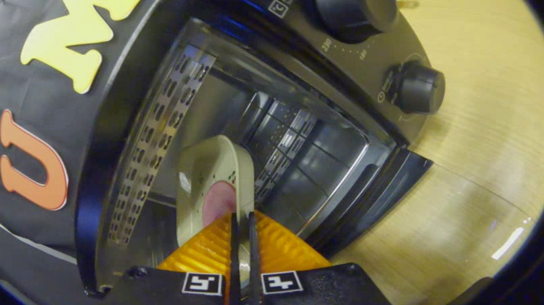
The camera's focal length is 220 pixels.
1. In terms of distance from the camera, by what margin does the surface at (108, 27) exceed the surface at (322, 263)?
21.0 cm
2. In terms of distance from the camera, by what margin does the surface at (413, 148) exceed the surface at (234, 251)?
6.7 cm
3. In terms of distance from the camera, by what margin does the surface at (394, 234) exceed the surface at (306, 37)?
7.6 cm
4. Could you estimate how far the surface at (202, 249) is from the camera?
9.3 cm
